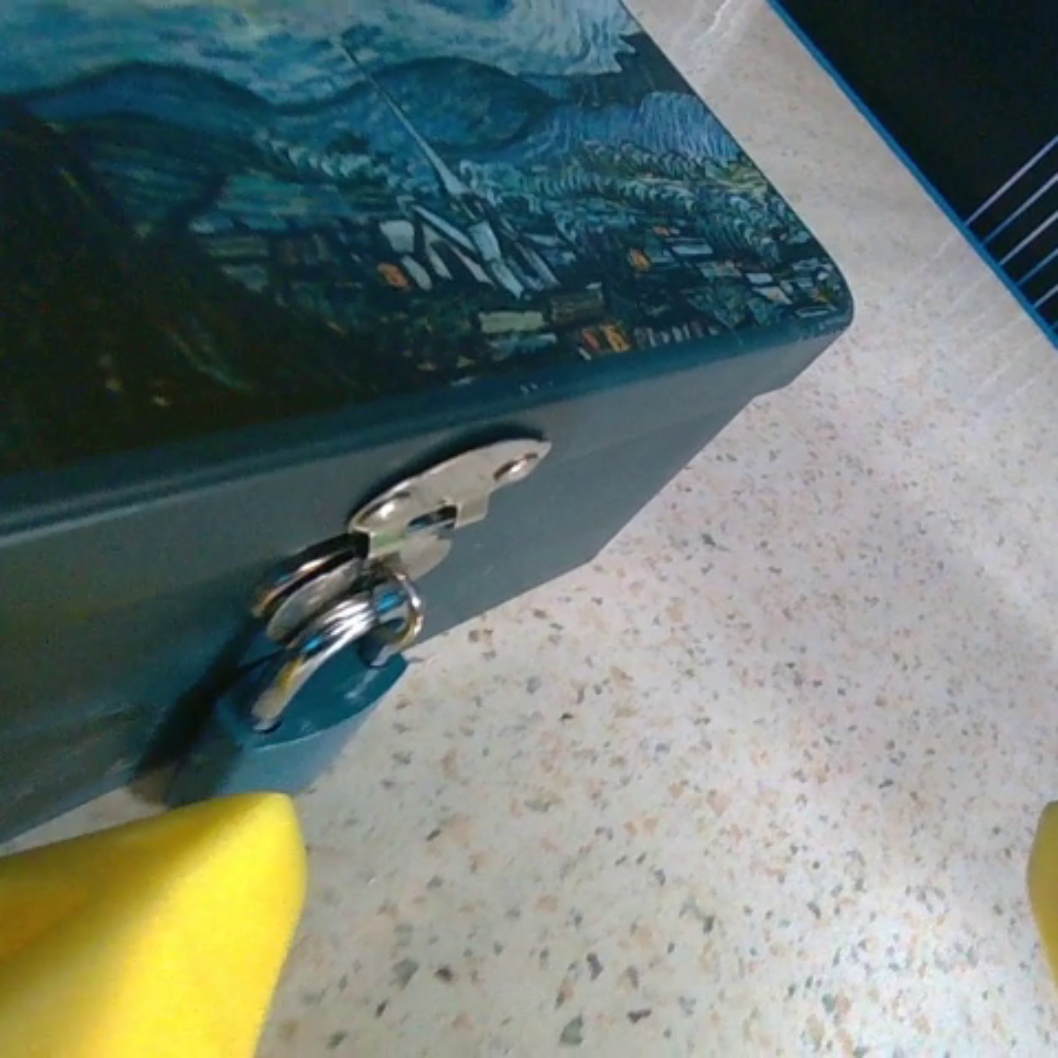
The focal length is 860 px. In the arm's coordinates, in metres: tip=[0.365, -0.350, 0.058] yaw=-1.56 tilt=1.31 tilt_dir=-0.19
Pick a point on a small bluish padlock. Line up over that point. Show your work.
Small bluish padlock: at (296, 704)
Spot straight below the gripper: (473, 954)
Offset right in the picture ≈ -0.038 m
Offset up in the picture ≈ 0.011 m
Picture right, in the arm's axes = (cos(yaw), sin(yaw)) = (cos(-1.56), sin(-1.56)) = (0.011, -1.000)
Picture up, in the arm's axes = (-sin(yaw), cos(yaw)) = (1.000, 0.011)
Move = offset right * picture right + offset up * picture up = -0.038 * (0.011, -1.000) + 0.011 * (1.000, 0.011) = (0.011, 0.038) m
Target = tip + move = (0.365, -0.350) + (0.011, 0.038) = (0.376, -0.312) m
Distance to move = sqrt(0.011^2 + 0.038^2) = 0.040 m
Lined up before the move (within 0.02 m)? 0.040 >= 0.02, so no
